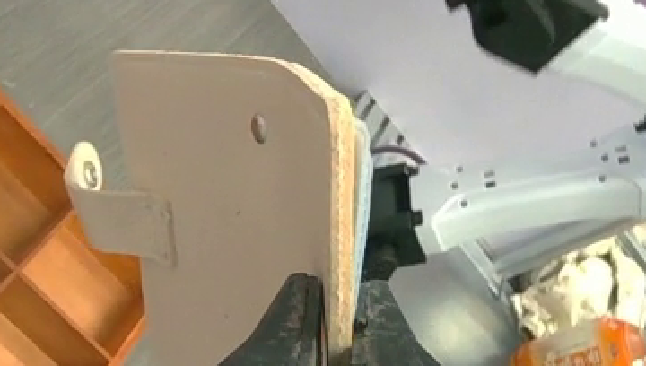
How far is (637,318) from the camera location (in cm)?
104.0

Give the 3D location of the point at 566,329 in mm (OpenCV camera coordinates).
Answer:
(293, 176, 923)

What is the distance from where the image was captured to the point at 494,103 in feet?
3.01

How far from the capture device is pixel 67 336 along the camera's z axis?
1.627 feet

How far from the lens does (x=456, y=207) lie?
0.62 meters

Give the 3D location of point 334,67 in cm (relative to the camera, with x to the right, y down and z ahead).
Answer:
(1.5, -14.1, 94.9)

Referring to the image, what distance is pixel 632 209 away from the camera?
58.6 cm

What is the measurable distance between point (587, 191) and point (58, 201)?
1.273 ft

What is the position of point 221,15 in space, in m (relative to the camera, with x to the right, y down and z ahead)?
(-0.107, -0.177, 0.825)

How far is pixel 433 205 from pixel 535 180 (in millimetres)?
82

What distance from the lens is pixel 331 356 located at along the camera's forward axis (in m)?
0.11

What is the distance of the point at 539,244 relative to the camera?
997 mm

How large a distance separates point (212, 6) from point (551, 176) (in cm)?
40.8

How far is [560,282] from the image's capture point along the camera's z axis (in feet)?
3.28

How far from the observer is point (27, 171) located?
542 mm

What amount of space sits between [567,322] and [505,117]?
281 mm
